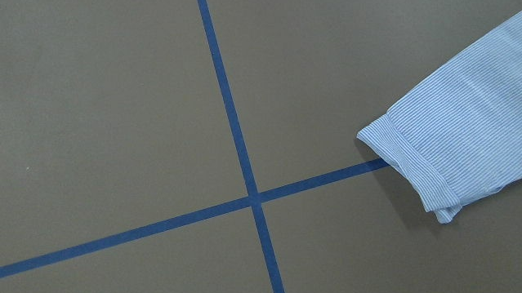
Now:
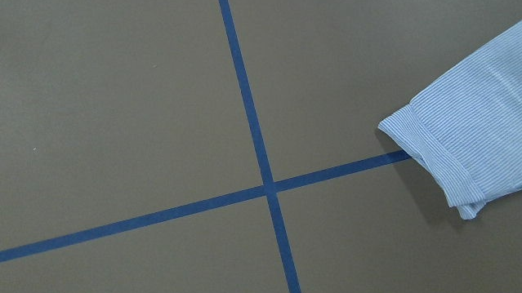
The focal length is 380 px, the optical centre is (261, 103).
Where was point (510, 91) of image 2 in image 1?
[482, 98]
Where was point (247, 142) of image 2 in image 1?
[232, 155]
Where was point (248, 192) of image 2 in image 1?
[234, 203]
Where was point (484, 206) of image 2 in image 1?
[460, 209]
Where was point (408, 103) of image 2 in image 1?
[386, 112]
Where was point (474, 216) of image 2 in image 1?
[450, 220]
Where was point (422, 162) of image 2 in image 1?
[400, 169]
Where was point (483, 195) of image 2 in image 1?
[458, 199]
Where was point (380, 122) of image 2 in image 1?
[358, 132]
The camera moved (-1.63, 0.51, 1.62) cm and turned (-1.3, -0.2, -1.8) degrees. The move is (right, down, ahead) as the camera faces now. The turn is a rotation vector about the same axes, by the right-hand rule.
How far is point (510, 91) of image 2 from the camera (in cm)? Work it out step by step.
Match in image 1: (482, 98)
Lens distortion: small
Corrected for the turn = (482, 98) rotated by (1.3, 0.2, 1.8) degrees = (484, 96)
Shift in x = 484 − 510 = -26 px
Pixels from centre = 484 − 261 = 223 px
Depth = (focal length × move right − pixels from centre × move ahead) / shift = (380 × (-1.63) − 223 × 1.62) / (-26) = (-619.4 − 361.26) / (-26) = -980.66 / (-26) = 37.7 cm
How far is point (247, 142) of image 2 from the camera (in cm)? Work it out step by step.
Match in image 1: (232, 155)
Lens distortion: small
Corrected for the turn = (232, 155) rotated by (1.3, 0.2, 1.8) degrees = (232, 145)
Shift in x = 232 − 247 = -15 px
Pixels from centre = 232 − 261 = -29 px
Depth = (focal length × move right − pixels from centre × move ahead) / shift = (380 × (-1.63) − (-29) × 1.62) / (-15) = (-619.4 − (-46.98)) / (-15) = -572.42 / (-15) = 38.2 cm
